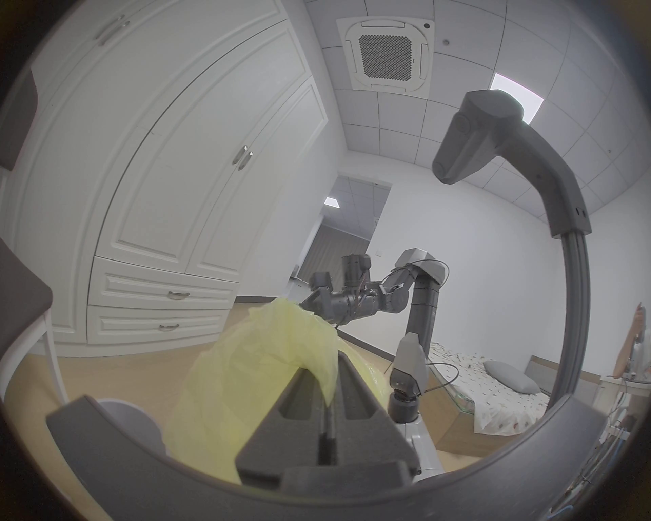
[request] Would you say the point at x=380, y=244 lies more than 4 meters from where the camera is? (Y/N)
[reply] N
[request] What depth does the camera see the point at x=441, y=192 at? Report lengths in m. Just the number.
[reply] 2.26
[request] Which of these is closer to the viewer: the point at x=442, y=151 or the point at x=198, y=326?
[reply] point at x=442, y=151
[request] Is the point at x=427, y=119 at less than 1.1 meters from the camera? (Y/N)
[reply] N
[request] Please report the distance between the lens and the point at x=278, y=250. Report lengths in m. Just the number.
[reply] 2.24
